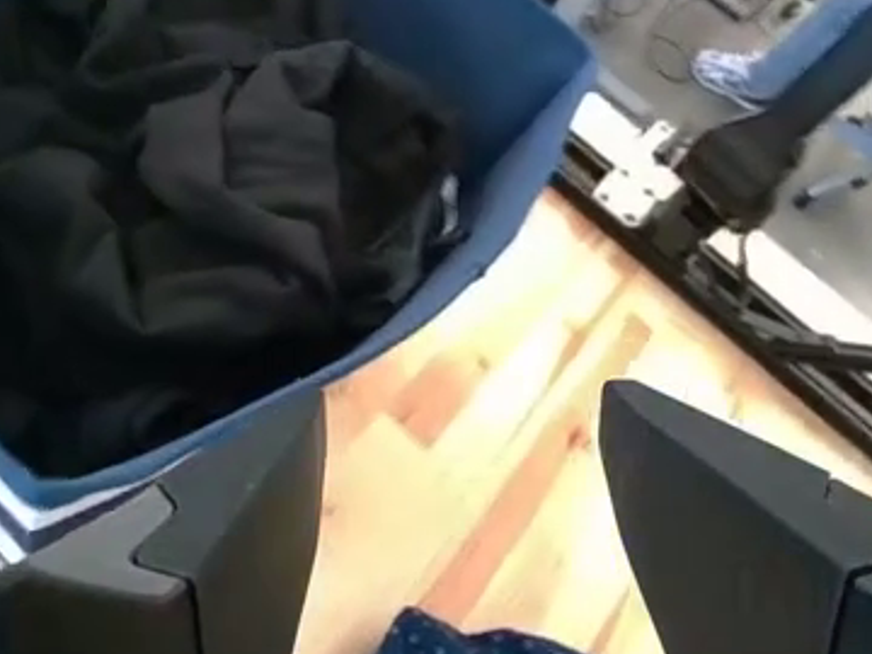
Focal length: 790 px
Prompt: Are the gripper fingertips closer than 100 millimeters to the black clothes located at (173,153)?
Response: no

